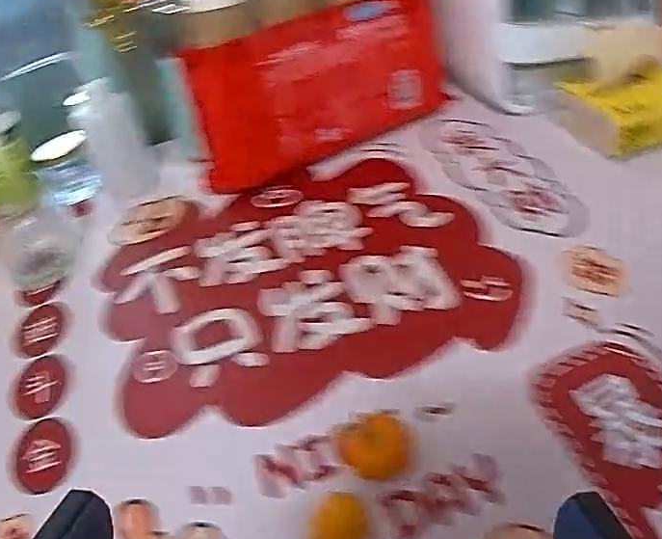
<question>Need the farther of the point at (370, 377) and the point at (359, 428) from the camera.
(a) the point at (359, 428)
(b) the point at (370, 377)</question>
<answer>b</answer>
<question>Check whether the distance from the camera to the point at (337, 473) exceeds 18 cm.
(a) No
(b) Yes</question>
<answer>b</answer>
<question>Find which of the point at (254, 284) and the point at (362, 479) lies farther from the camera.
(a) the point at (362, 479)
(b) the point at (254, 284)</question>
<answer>b</answer>
